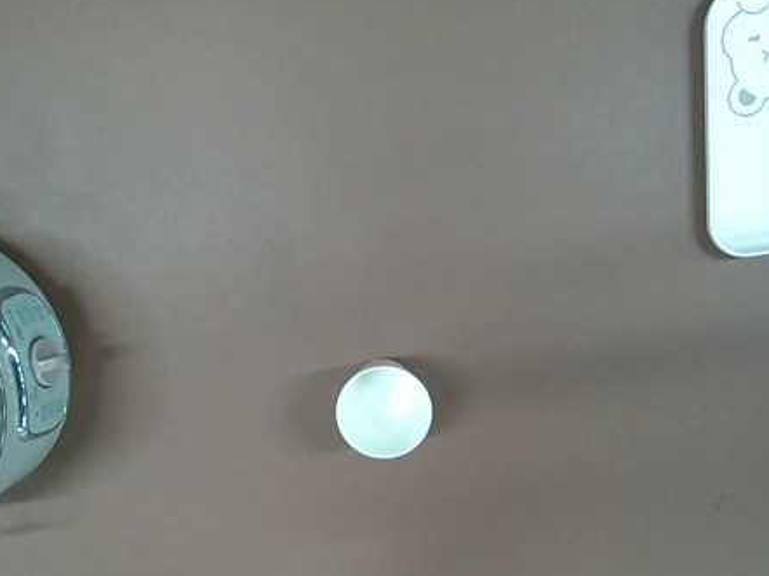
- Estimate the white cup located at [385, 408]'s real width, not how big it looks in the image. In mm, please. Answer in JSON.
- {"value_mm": 76}
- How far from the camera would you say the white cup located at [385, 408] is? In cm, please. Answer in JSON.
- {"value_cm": 55.0}
